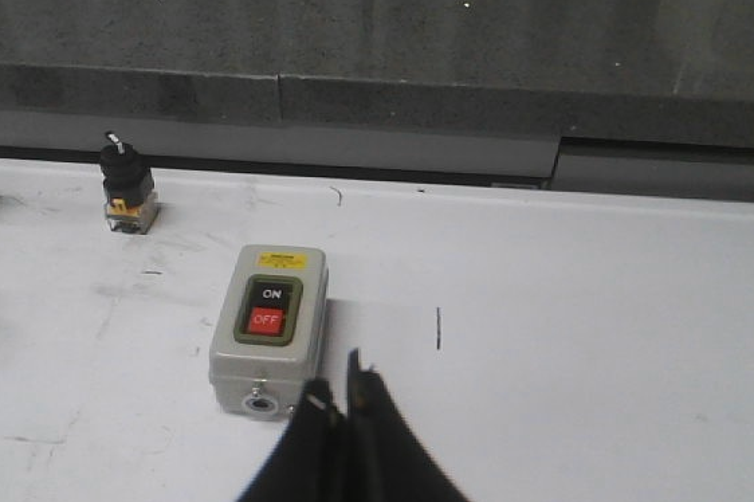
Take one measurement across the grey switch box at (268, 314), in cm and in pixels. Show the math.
True span: about 10.8 cm
Opposite edges: (260, 420), (274, 245)
Span in pixels = sqrt((274 - 260)^2 + (420 - 245)^2) = 176 px
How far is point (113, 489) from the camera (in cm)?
35.1
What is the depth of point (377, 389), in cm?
10.4
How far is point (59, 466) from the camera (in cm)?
36.1
